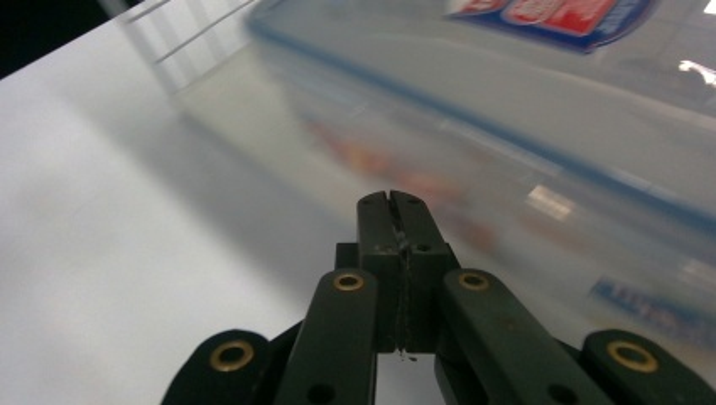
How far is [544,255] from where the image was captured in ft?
0.473

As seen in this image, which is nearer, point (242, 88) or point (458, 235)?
point (458, 235)

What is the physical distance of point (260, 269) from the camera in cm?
17.3

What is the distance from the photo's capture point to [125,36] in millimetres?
315

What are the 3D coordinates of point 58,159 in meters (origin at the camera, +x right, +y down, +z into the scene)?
(-0.195, -0.028, 0.238)

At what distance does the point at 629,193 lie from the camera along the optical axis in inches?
6.40

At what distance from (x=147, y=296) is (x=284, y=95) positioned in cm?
14.2

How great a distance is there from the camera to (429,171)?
0.182 metres

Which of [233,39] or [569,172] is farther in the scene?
[233,39]

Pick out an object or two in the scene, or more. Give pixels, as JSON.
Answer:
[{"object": "clear plastic box", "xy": [542, 127]}]

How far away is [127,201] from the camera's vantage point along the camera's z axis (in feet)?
0.685

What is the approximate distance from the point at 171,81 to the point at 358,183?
17.6 cm

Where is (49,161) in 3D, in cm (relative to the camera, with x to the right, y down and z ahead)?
(-20.1, -2.7, 23.8)

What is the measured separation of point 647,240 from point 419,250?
12.0cm

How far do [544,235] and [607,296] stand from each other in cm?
3.3

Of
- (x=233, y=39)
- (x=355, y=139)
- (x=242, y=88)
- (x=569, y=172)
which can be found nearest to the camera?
(x=569, y=172)

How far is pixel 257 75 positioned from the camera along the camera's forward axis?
25.7 centimetres

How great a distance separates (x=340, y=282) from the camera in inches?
2.83
